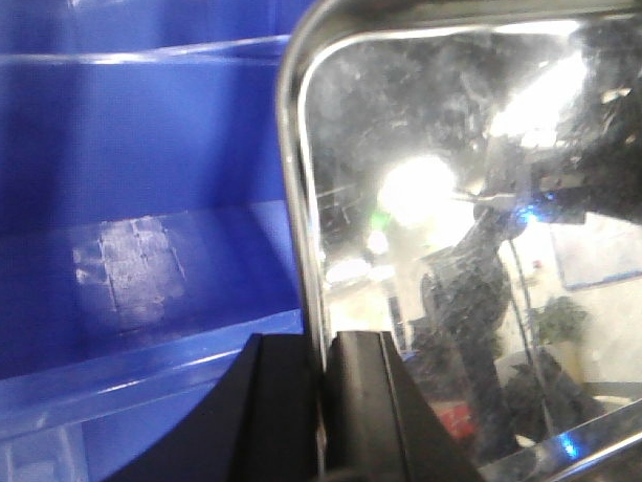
Prompt: Okay, pixel (34, 176) versus pixel (338, 381): which one's closer to the camera?
A: pixel (34, 176)
B: pixel (338, 381)
Response: B: pixel (338, 381)

Prompt: is pixel (122, 33) closer than 40 centimetres to the camera
A: Yes
B: No
Response: B: No

Prompt: depth from camera for pixel (230, 294)
A: 11.4 centimetres
B: 23.7 centimetres
C: 5.5 centimetres
D: 49.1 centimetres
Response: D: 49.1 centimetres

Prompt: Would you say pixel (135, 174) sits under 28 centimetres away from the camera?
A: Yes
B: No
Response: B: No

Prompt: Are the camera and pixel (167, 358) separated by more than 33 centimetres?
A: No
B: Yes
Response: A: No

